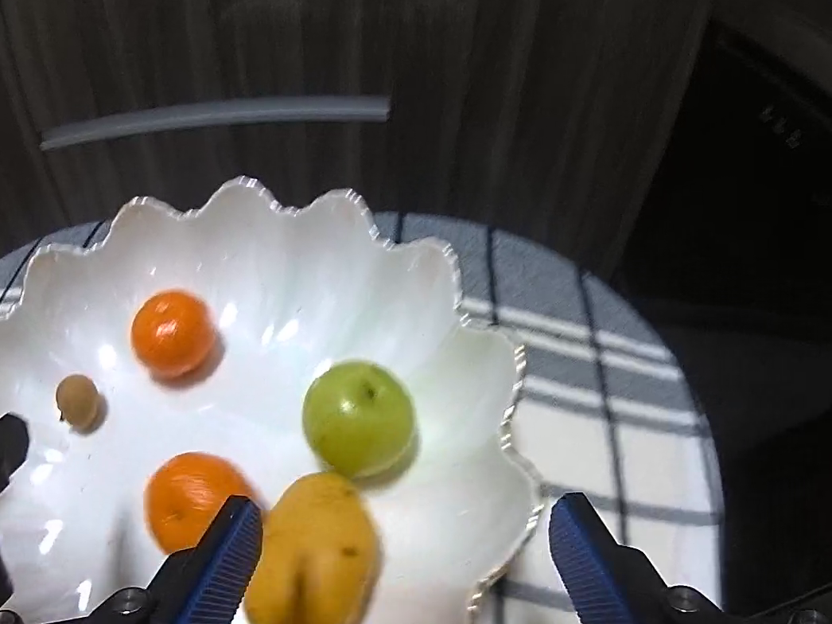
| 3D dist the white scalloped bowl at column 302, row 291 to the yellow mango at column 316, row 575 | 153 mm. |
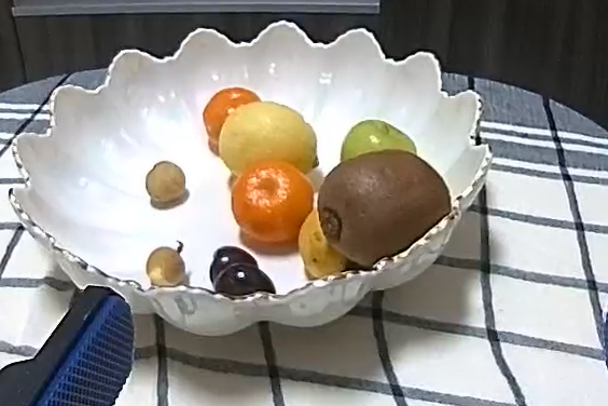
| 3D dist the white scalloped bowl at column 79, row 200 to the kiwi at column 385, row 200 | 210 mm. |
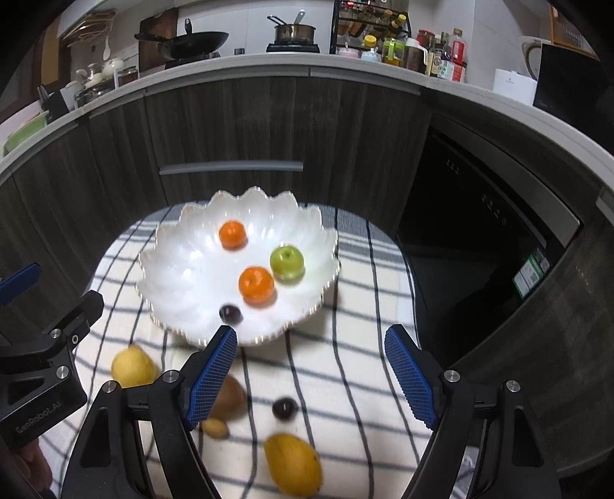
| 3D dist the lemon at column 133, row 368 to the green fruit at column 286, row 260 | 240 mm. |
